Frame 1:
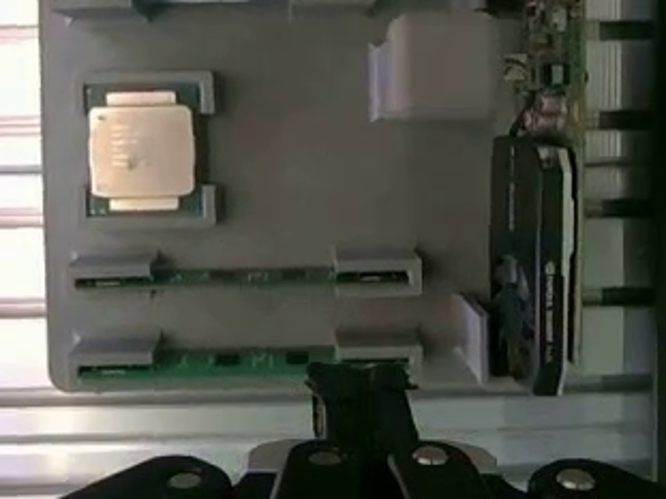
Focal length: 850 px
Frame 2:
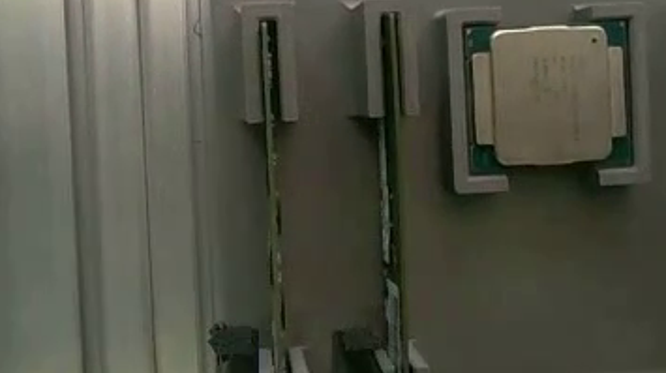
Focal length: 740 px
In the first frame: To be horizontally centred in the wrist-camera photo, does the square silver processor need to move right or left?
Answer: right
